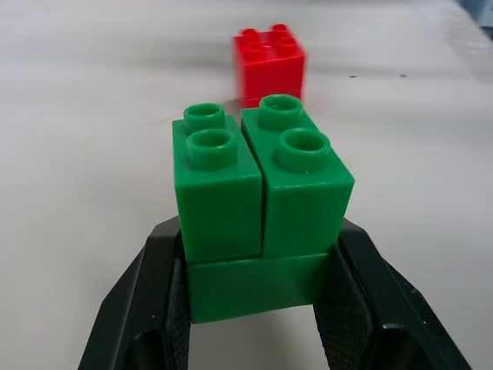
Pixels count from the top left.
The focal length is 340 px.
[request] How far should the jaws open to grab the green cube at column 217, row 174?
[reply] ~1.7cm
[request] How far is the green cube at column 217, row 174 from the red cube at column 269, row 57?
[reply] ~11.6cm
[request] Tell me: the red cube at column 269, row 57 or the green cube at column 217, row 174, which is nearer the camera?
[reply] the green cube
